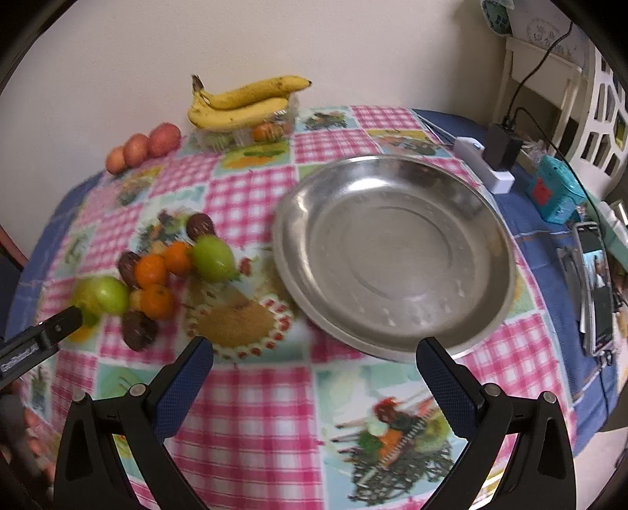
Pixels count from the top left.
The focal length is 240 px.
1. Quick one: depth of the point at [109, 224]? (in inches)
The camera is 11.8 in from the point at [109, 224].
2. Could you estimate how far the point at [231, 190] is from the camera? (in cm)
Approximately 29.1 cm.
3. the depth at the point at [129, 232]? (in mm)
About 281 mm.
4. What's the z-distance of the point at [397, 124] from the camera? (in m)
Somewhere near 0.381 m.
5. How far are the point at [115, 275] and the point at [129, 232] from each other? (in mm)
It's about 76 mm.
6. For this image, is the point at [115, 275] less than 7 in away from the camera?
Nope
